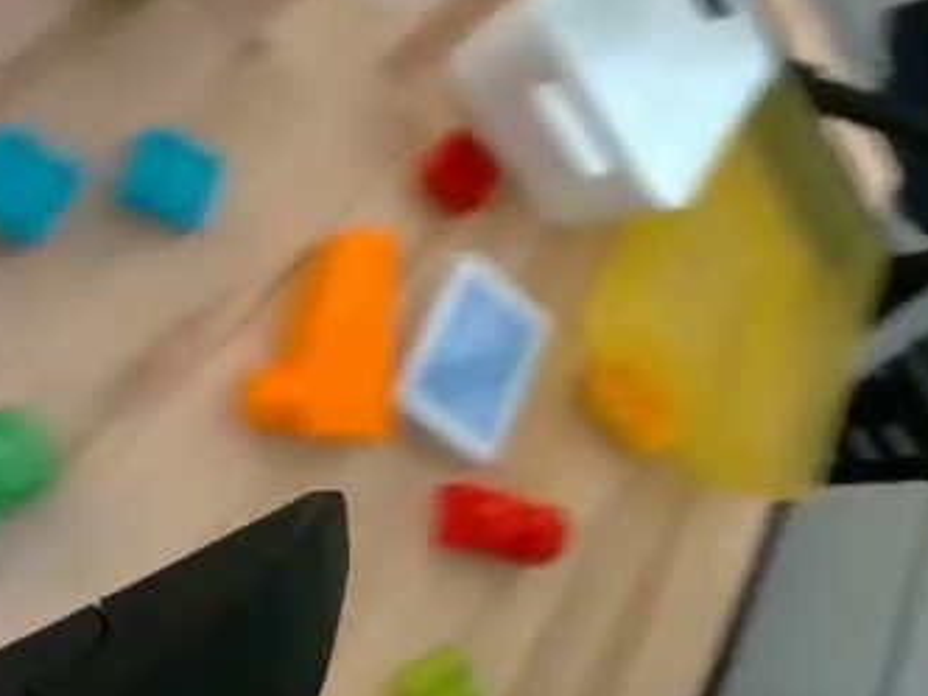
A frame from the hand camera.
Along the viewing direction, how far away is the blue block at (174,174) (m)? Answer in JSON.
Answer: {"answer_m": 0.354}
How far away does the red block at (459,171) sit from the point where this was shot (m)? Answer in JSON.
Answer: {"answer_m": 0.461}
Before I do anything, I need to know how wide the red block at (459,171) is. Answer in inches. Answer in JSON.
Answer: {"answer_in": 1.6}
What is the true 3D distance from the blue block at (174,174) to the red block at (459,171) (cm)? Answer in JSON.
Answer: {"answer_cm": 14.8}
